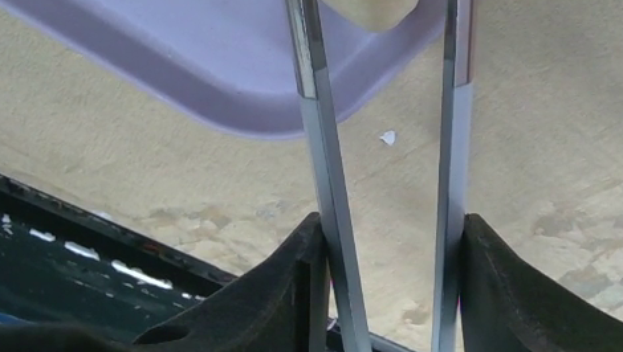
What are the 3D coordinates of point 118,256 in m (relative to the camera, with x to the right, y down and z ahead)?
(-0.075, 0.032, 0.243)

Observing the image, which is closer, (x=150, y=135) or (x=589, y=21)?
(x=589, y=21)

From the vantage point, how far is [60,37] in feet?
0.525

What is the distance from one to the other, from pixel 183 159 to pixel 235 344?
145 millimetres

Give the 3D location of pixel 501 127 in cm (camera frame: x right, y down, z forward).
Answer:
(6.4, -1.6, 18.6)

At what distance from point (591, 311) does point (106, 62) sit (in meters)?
0.137

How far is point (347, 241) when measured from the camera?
0.132 meters

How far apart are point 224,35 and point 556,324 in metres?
0.126

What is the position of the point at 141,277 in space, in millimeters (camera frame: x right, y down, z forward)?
(-68, 41, 248)

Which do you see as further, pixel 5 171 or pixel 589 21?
pixel 5 171

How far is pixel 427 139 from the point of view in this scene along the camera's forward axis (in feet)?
0.629

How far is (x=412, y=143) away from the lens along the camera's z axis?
0.634ft

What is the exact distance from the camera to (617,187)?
20.0cm

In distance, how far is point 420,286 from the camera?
0.813 ft

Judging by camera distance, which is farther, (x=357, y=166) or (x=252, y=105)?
(x=357, y=166)

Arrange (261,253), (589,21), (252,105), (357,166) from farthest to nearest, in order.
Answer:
(261,253) → (357,166) → (252,105) → (589,21)

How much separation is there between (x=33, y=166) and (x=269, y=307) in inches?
6.11

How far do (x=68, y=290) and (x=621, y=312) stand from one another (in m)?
0.246

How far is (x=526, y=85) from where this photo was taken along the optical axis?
0.174 meters

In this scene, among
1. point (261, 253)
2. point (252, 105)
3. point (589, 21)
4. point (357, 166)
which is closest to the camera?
point (589, 21)

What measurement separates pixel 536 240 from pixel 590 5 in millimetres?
103

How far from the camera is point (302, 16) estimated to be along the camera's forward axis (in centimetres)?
12.0

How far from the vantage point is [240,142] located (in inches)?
7.84
